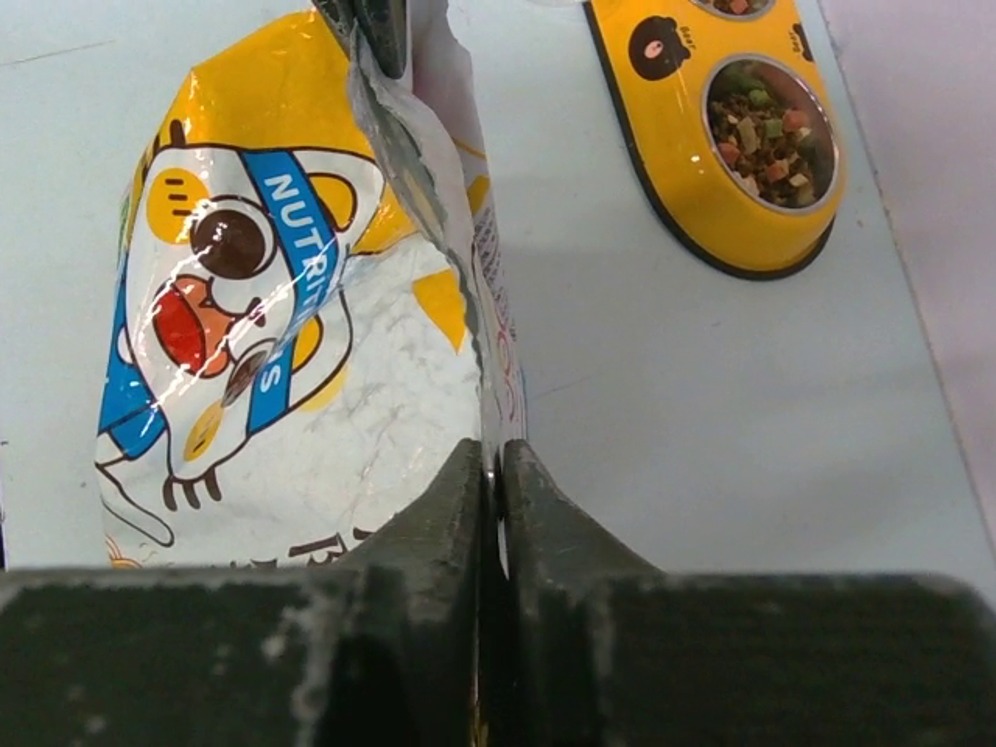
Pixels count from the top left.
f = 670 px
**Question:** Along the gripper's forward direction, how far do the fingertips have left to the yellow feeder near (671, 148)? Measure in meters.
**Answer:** About 0.371 meters along the axis.

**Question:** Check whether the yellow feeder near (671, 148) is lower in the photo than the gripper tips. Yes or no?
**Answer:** No.

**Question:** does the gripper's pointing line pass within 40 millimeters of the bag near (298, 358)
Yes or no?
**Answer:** No.

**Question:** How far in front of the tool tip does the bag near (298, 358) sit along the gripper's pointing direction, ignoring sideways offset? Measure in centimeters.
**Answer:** 4.2 centimeters or so.

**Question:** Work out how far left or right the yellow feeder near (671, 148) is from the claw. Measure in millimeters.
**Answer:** Should be 135 millimeters right.

